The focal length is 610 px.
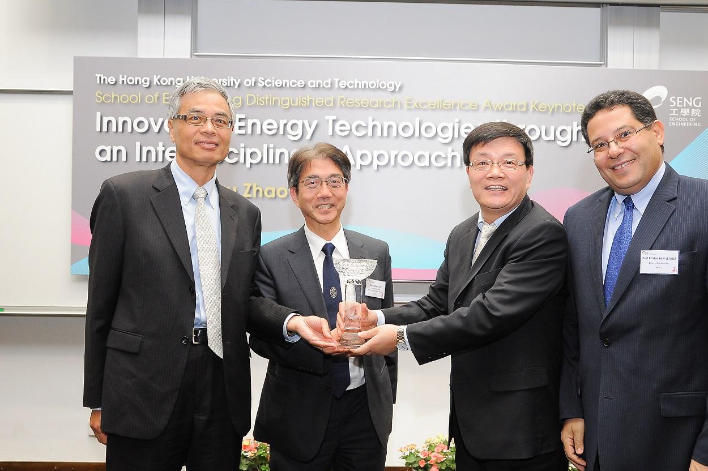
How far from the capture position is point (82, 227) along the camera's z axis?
401 cm

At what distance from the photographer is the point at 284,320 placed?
2125mm

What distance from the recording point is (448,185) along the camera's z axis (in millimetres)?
3934

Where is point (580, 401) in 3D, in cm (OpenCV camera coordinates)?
(69, 50, 178)

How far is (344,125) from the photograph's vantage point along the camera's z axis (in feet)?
13.0

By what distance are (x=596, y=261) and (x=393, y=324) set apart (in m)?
0.83

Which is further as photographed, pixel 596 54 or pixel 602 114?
pixel 596 54

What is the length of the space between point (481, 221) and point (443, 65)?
2097mm

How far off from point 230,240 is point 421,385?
2425mm

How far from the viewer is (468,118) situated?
3.91 meters

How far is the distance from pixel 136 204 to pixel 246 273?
1.38ft

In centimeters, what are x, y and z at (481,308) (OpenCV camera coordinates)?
(40, 23, 186)

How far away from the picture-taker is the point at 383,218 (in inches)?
155

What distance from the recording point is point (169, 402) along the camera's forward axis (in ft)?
6.24

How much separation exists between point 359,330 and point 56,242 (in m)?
2.88

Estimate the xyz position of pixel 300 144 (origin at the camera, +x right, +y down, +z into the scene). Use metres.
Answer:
(-0.34, -0.59, 3.98)

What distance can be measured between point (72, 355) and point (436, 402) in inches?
99.4

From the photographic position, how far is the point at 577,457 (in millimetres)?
1759

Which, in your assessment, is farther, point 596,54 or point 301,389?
point 596,54

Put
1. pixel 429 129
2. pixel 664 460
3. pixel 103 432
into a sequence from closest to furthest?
pixel 664 460, pixel 103 432, pixel 429 129

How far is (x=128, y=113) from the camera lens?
397 cm

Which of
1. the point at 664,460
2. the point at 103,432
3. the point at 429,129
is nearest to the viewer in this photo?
the point at 664,460

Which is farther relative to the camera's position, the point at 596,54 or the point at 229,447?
the point at 596,54
